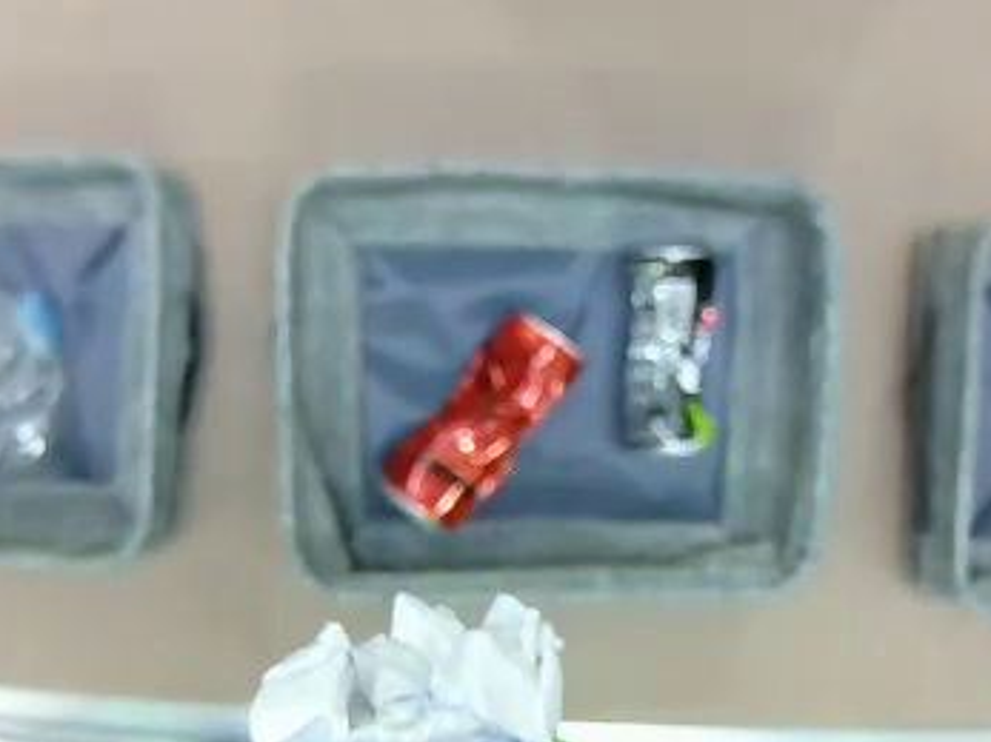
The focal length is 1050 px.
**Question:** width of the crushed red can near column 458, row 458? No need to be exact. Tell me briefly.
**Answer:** Something like 45 mm.

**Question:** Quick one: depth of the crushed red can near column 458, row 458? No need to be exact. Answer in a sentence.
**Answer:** The crushed red can near column 458, row 458 sits about 561 mm away.

